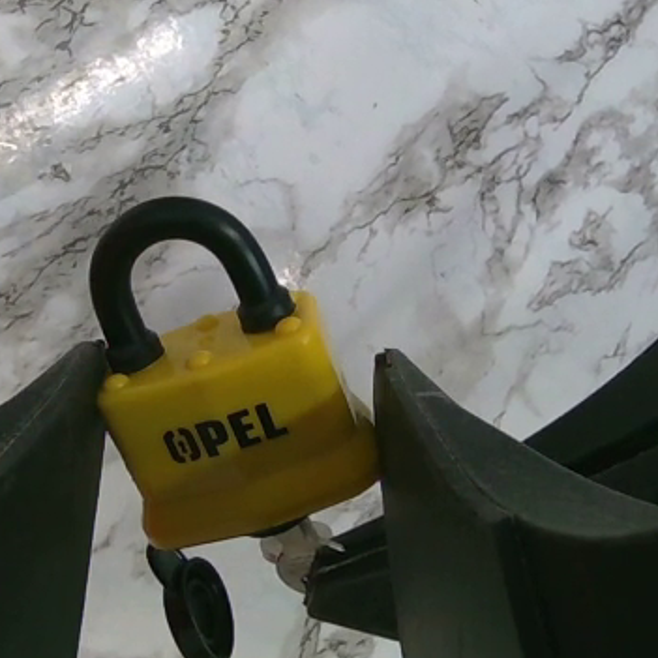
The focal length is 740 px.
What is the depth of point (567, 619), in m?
0.054
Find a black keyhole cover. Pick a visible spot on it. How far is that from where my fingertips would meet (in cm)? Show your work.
Where the fingertips would meet: at (245, 368), depth ≈ 14.9 cm
Black keyhole cover: at (195, 613), depth ≈ 15.8 cm
Forward = object depth − fingertip depth = 15.8 − 14.9 = 0.9 cm
Right of the fingertips ≈ -1.1 cm
Down from the fingertips ≈ 5.5 cm
Total distance = √(forward² + right² + down²) = √(0.9² + (-1.1)² + 5.5²) = 5.7 cm
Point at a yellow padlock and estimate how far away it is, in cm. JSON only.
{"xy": [235, 426], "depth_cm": 13.1}
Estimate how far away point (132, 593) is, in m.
0.262
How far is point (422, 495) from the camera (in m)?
0.099
